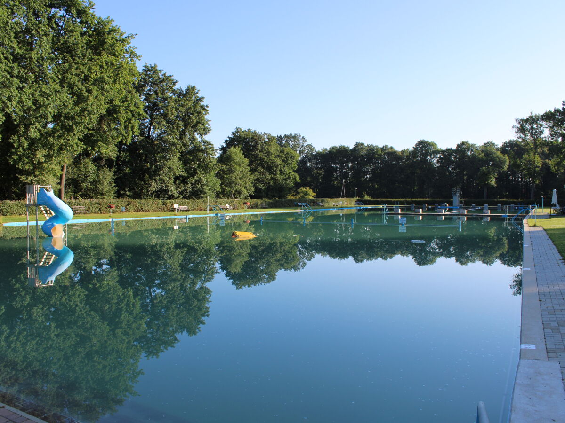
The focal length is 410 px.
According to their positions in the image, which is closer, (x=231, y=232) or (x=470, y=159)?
(x=231, y=232)

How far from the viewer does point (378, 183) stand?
199 ft

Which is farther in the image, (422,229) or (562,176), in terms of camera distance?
(562,176)

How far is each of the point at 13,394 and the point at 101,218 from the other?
23110 mm

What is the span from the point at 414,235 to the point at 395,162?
43.9m

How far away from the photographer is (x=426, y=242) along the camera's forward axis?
14.9m

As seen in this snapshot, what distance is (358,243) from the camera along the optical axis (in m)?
14.7

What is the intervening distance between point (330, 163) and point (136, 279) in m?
57.1

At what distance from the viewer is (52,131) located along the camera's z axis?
77.7ft

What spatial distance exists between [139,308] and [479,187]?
5499 centimetres

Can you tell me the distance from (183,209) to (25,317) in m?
29.1

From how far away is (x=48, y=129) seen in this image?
23.7 meters

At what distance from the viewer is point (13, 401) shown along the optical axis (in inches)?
132

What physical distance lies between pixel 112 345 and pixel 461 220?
2641cm

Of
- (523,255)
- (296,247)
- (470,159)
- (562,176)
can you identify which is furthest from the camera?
(470,159)

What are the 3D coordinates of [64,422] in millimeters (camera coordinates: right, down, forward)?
(-1657, 1607, 3111)

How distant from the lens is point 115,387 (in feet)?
12.4

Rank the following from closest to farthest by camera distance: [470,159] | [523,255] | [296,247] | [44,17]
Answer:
[523,255]
[296,247]
[44,17]
[470,159]

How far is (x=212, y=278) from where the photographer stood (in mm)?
8602

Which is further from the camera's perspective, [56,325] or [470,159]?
[470,159]

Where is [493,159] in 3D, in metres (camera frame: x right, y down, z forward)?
(26.64, -6.58, 51.69)

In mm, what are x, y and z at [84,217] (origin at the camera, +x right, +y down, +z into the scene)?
(-12244, 364, 25281)

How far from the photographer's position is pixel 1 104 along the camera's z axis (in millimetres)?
20391
